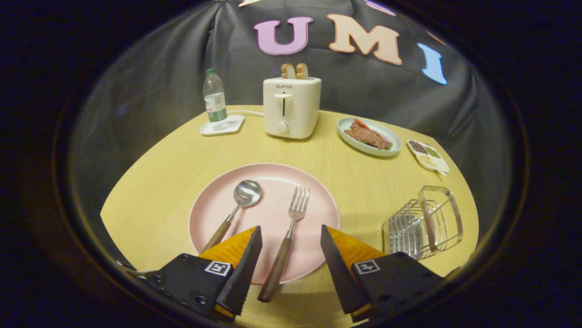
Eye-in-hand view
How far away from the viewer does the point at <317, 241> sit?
I'd say 17.5cm.
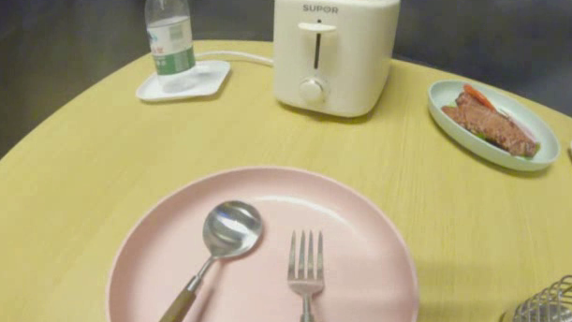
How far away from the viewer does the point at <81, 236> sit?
I'd say 24.7cm.
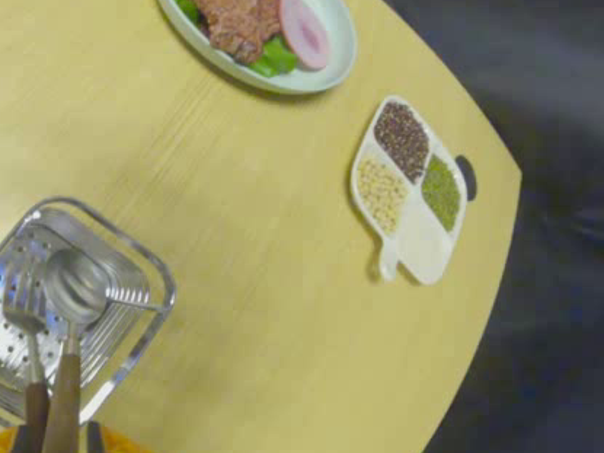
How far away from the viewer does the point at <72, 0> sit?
I'd say 30.1cm.
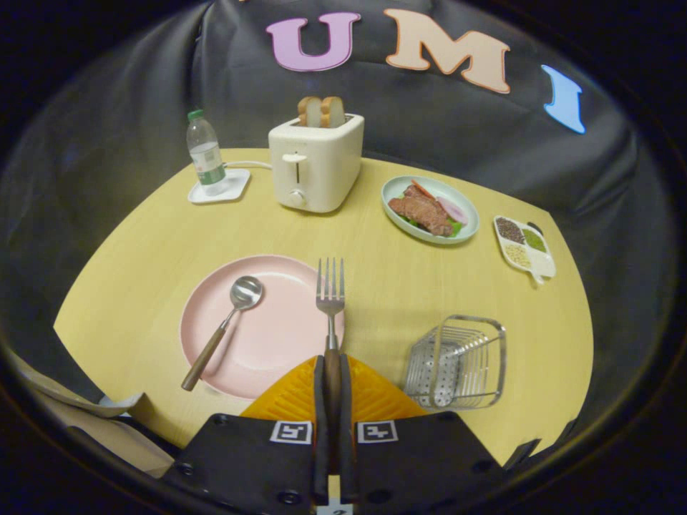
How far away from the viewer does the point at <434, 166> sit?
I'd say 62.8cm.
